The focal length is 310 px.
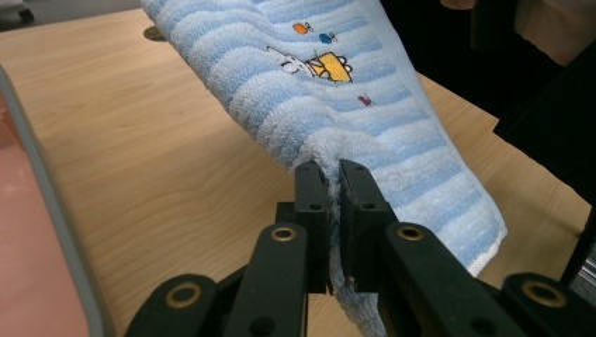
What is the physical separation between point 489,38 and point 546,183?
0.687 feet

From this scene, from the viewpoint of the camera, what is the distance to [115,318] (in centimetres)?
19.0

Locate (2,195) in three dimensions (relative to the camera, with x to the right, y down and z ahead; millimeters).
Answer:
(-225, 21, 230)

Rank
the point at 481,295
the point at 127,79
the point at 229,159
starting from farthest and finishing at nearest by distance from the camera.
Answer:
1. the point at 127,79
2. the point at 229,159
3. the point at 481,295

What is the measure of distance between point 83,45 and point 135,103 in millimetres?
141

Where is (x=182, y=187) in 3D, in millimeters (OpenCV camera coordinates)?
(-99, 16, 260)

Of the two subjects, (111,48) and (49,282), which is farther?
(111,48)

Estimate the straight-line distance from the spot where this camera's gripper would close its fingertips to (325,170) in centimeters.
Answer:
0.7

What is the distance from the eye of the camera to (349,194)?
8.8 centimetres

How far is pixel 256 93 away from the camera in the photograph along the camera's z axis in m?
0.123

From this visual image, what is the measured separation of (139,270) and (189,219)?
0.049 meters

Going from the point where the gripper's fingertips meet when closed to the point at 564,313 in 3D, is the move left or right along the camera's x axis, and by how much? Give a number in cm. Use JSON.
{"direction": "right", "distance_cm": 3.4}

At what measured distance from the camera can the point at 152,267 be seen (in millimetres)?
214

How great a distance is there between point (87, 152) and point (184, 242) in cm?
13.2

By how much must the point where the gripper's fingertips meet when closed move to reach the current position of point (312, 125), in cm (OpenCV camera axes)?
(-0.4, -2.4, 0.7)

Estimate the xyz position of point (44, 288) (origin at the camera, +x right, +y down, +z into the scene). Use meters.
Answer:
(-0.162, 0.076, 0.193)

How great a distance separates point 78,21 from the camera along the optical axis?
412mm

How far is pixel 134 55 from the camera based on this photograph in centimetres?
37.6

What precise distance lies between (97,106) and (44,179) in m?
0.197

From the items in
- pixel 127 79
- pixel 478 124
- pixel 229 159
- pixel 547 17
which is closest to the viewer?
pixel 547 17

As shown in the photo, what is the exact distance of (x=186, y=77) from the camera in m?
0.360

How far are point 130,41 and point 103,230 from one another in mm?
283

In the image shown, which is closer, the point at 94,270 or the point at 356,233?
the point at 356,233

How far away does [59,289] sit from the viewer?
0.194 m

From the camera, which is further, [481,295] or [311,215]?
[311,215]

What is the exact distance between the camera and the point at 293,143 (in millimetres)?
119

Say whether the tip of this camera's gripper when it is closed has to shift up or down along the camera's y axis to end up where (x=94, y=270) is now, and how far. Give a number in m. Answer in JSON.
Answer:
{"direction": "down", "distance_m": 0.062}
